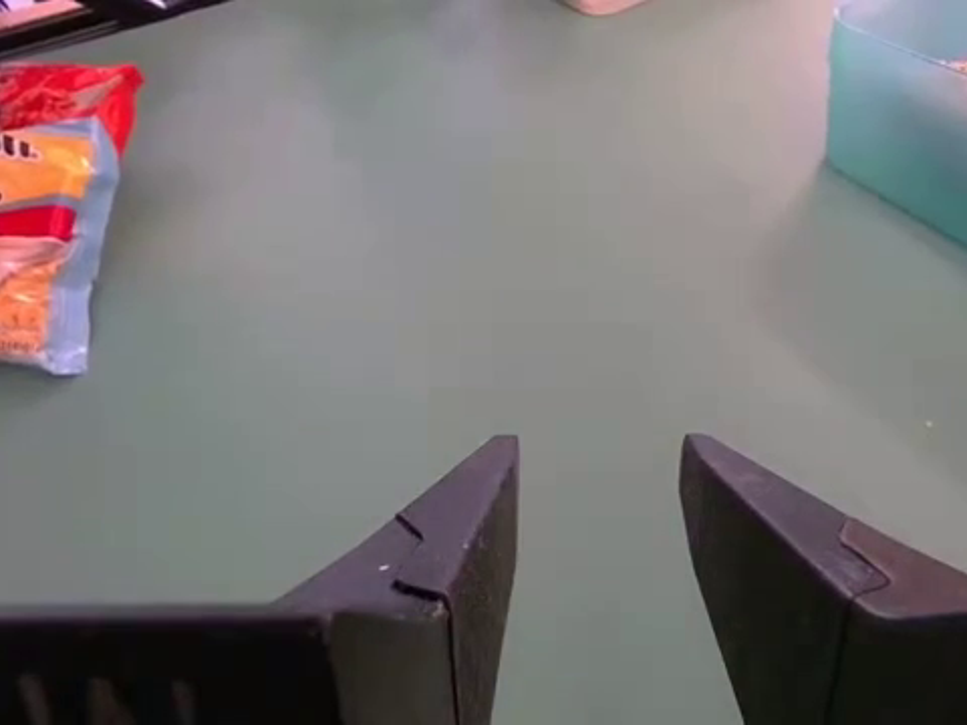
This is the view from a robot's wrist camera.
**The multicoloured Maruchan noodle packet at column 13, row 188 stays still: does the gripper need to go right to line up with it? (Y/N)**
N.

**Would moving the gripper ahead by 15 inches carry its fingertips past the multicoloured Maruchan noodle packet? (Y/N)**
Y.

